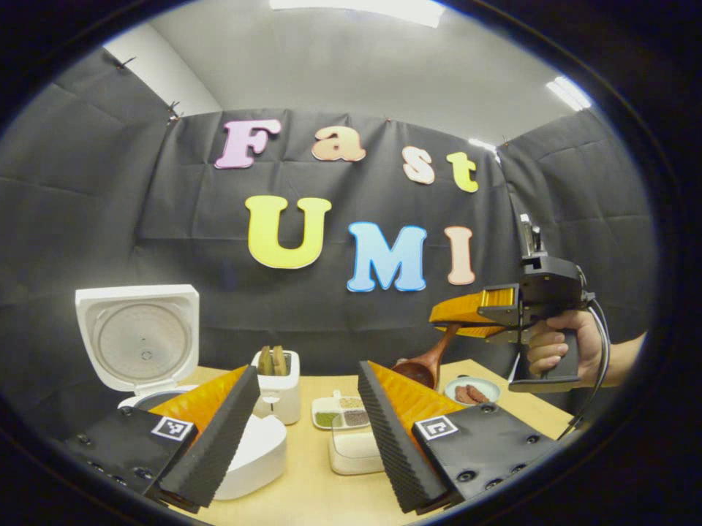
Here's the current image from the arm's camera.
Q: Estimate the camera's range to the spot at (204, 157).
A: 828 millimeters
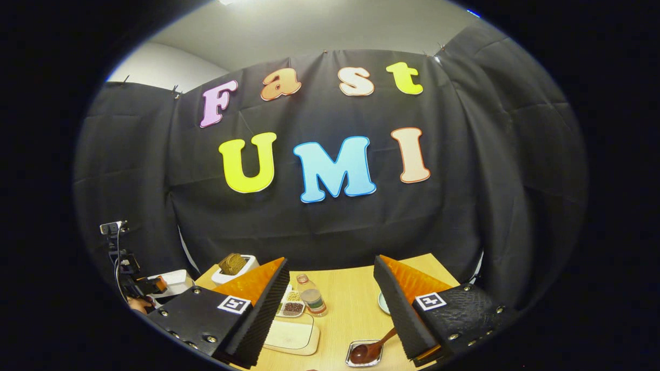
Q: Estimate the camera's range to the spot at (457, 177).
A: 711 millimeters
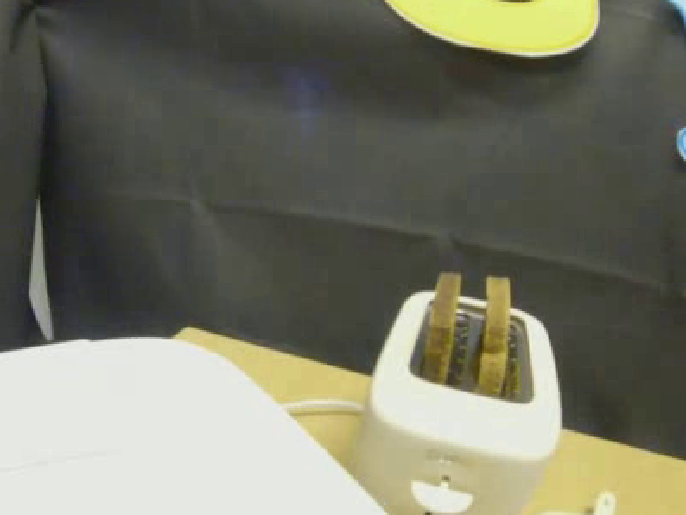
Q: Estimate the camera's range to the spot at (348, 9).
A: 682 millimeters
